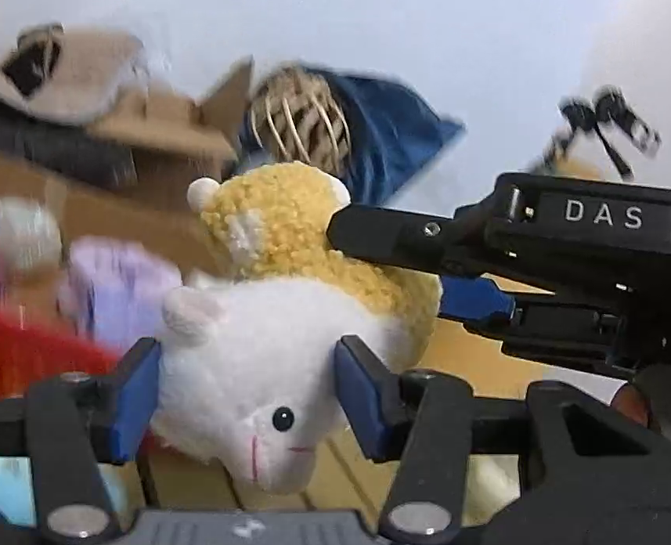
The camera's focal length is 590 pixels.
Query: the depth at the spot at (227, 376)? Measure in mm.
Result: 146 mm
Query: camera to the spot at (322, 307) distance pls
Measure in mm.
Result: 165 mm
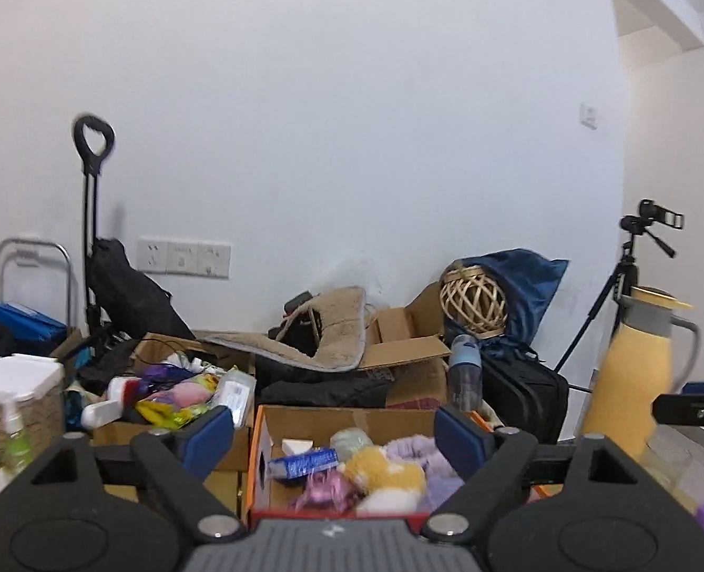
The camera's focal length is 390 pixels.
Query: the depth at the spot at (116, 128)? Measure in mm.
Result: 864 mm
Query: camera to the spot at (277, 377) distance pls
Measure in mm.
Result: 628 mm
